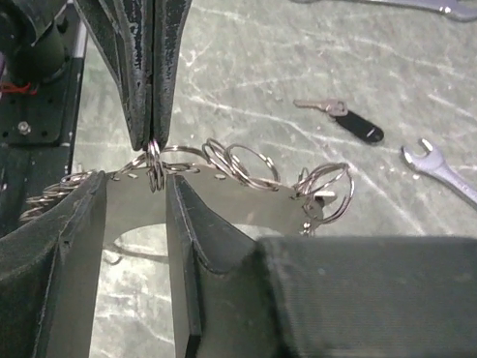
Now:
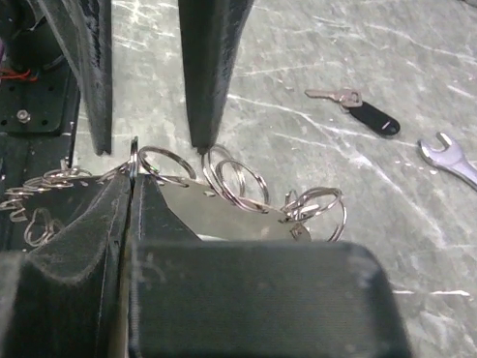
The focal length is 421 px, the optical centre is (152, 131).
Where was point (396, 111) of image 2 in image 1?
[380, 120]
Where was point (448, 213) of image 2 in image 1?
[430, 215]
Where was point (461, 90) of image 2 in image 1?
[441, 99]
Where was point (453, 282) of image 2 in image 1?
hidden
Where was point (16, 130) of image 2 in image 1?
[17, 141]
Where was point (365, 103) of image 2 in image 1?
[350, 112]
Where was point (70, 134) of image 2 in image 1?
[69, 145]
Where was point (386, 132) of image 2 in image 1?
[371, 139]
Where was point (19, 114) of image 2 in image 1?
[20, 126]
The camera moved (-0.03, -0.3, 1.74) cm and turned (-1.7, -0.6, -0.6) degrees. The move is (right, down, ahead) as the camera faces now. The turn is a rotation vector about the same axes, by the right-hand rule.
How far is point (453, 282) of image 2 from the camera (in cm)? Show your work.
In image 1: hidden, so can't triangulate
Depth by eye ≈ 32.0 cm
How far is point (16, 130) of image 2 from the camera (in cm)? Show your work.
In image 1: (17, 141)
Lens distortion: small
Corrected for the turn = (17, 141) rotated by (1.7, 0.6, 0.6) degrees = (22, 127)
Shift in x = 22 - 16 = 6 px, too small to triangulate
Depth by eye ≈ 39.8 cm
